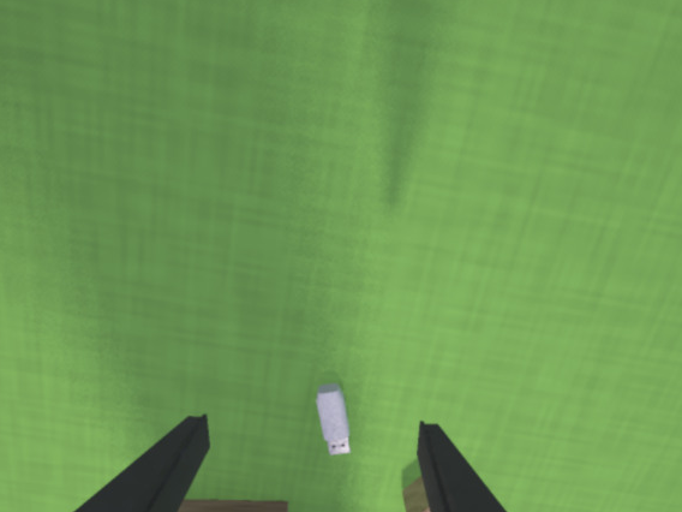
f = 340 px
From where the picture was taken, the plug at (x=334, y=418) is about 18.1 cm away.
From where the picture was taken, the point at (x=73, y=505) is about 20.9 cm away.
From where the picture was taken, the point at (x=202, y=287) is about 17.4 cm away.
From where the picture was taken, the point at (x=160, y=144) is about 15.7 cm away.
